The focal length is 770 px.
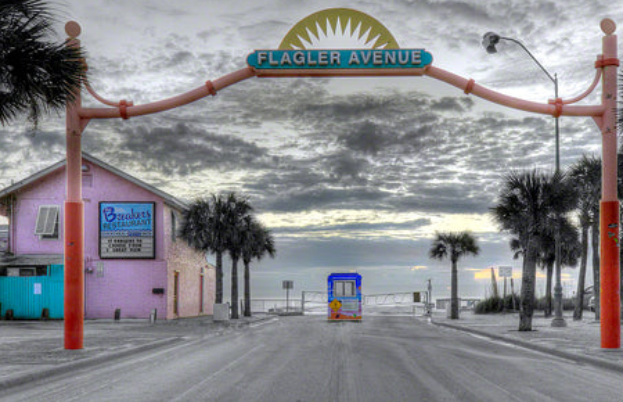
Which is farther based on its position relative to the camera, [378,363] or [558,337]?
[558,337]

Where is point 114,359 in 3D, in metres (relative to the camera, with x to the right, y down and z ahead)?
(-4.40, 3.54, 17.61)

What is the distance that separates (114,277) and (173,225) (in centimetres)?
513

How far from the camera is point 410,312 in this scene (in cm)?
6024

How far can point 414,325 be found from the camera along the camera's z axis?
36240mm

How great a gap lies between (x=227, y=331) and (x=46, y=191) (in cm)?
1653

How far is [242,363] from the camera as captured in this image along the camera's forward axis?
16079 millimetres

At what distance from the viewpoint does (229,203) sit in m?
44.1

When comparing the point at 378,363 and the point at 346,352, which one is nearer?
the point at 378,363

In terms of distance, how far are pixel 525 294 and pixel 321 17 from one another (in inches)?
552

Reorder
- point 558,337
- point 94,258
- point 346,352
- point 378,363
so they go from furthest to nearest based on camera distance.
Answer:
point 94,258 > point 558,337 > point 346,352 > point 378,363

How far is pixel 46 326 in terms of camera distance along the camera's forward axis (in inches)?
1347

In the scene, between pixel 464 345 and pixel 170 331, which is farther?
pixel 170 331

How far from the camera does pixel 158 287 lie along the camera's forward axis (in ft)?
136

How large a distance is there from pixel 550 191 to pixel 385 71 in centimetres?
1240

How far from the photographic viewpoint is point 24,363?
15393mm

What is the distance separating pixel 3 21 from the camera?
1343cm

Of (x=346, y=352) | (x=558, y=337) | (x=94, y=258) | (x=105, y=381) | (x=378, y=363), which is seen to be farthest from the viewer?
(x=94, y=258)

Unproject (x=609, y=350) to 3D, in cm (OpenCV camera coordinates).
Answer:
(686, 343, 1760)

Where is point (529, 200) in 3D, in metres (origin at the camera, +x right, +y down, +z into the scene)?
(7.93, -0.02, 27.82)

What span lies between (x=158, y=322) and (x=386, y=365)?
25.1 m

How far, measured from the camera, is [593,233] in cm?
3467

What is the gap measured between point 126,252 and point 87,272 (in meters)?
2.18
